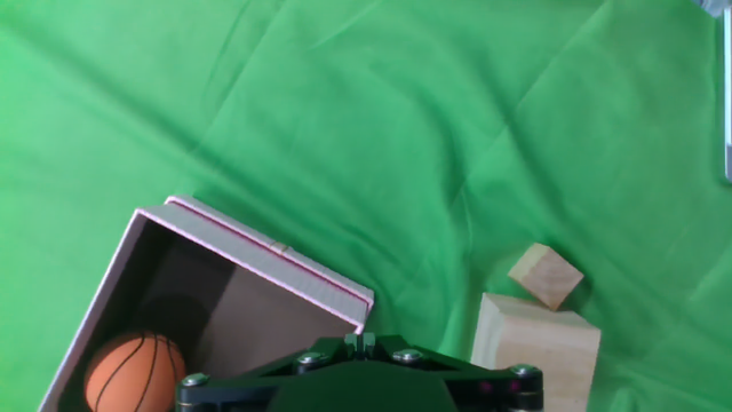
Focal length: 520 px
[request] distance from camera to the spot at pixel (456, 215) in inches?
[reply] 14 inches.
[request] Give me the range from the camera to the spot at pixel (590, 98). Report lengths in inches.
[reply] 14 inches.
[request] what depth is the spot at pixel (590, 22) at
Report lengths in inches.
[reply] 14 inches.
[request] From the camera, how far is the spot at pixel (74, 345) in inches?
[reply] 12 inches.
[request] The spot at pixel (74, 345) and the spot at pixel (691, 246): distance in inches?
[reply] 16 inches.
